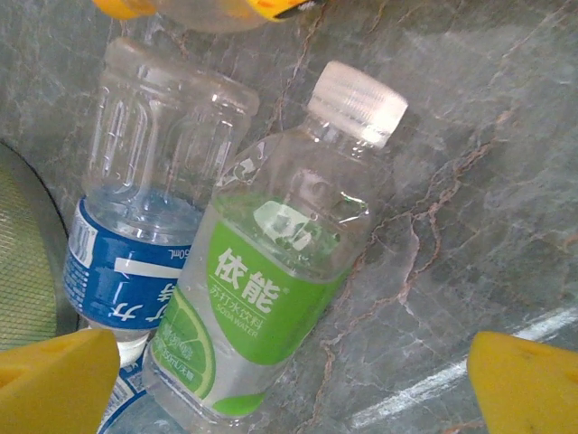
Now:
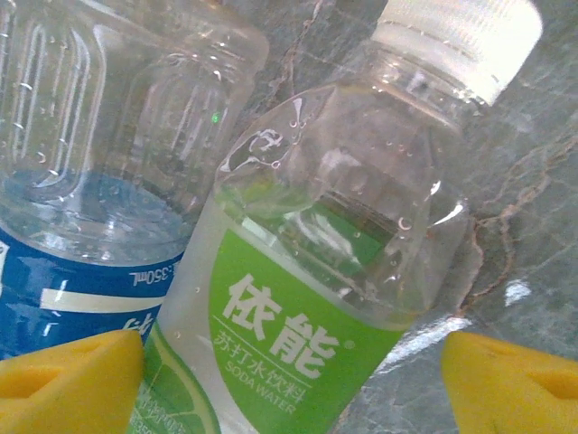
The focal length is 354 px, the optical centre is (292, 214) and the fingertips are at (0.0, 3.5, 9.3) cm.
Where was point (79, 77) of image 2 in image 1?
[141, 128]
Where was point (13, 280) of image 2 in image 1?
[99, 252]
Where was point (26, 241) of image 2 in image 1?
[107, 227]
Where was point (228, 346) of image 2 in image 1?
[217, 294]
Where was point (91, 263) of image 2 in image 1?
[145, 242]
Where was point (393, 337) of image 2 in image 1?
[314, 288]
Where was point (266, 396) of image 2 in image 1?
[240, 326]
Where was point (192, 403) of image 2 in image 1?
[197, 333]
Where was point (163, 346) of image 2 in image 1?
[180, 296]
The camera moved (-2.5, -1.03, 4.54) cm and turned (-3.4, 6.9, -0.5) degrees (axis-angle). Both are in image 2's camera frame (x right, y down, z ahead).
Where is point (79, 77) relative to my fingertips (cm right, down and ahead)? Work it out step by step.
Match in image 1: (141, 128)
Lens distortion: small
Corrected for the turn = (141, 128) rotated by (3.4, -6.9, 0.5) degrees = (85, 98)
Disparity in y = 98 - 77 = 21 px
Pixels from centre = 98 - 214 = -116 px
Depth = (focal length * move down - pixels from centre * move ahead) / disparity = (354 * (-1.03) - (-116) * 4.54) / 21 = (-364.62 - (-526.64)) / 21 = 162.02 / 21 = 7.7 cm
Right of the camera = (x - centre x) * depth / focal length = (79 - 292) * 7.7 / 354 = -4.6 cm
Down from the camera = (y - centre y) * depth / focal length = (77 - 214) * 7.7 / 354 = -3.0 cm
Offset = (right, down, depth) - fingertips = (-4.6, -3.0, 7.7) - (0.0, 3.5, 9.3) = (-4.6, -6.5, -1.6) cm
Is that point where the fingertips would close? no
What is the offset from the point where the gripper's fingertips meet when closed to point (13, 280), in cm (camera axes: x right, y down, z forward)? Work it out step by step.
Match in image 1: (99, 252)
Lens distortion: small
Corrected for the turn = (99, 252) rotated by (3.4, -6.9, 0.5) degrees = (40, 231)
Disparity in y = 231 - 280 = -49 px
Pixels from centre = 231 - 214 = 17 px
Depth = (focal length * move down - pixels from centre * move ahead) / disparity = (354 * (-1.03) - 17 * 4.54) / (-49) = (-364.62 - 77.18) / (-49) = -441.8 / (-49) = 9.0 cm
Right of the camera = (x - centre x) * depth / focal length = (13 - 292) * 9.0 / 354 = -7.1 cm
Down from the camera = (y - centre y) * depth / focal length = (280 - 214) * 9.0 / 354 = 1.7 cm
Offset = (right, down, depth) - fingertips = (-7.1, 1.7, 9.0) - (0.0, 3.5, 9.3) = (-7.1, -1.8, -0.3) cm
Is that point where the fingertips would close? no
